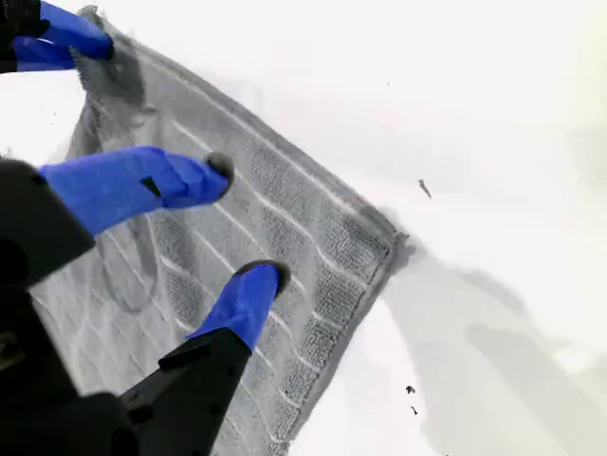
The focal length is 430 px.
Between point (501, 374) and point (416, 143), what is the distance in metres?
0.100

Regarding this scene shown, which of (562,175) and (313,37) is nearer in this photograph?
(562,175)

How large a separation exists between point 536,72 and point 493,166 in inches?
1.43

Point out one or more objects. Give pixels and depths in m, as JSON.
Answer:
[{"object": "towel", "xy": [321, 237], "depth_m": 0.210}]

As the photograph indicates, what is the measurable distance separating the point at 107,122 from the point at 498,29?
280 mm

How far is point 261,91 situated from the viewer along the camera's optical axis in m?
0.240

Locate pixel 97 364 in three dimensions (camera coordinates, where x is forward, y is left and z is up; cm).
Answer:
(36.5, 17.7, -11.6)

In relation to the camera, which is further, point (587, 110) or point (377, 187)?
point (377, 187)

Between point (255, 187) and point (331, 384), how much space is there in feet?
0.366

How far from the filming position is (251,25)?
24.3 centimetres

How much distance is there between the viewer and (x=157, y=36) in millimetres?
303

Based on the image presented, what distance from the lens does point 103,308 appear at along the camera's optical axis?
1.173ft

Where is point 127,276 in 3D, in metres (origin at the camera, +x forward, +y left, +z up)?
(0.335, 0.140, -0.038)

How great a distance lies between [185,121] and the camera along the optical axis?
27.2 cm

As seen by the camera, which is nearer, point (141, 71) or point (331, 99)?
point (331, 99)

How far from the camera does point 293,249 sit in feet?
0.735

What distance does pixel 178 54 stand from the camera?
28.8cm

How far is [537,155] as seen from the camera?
15.9 cm
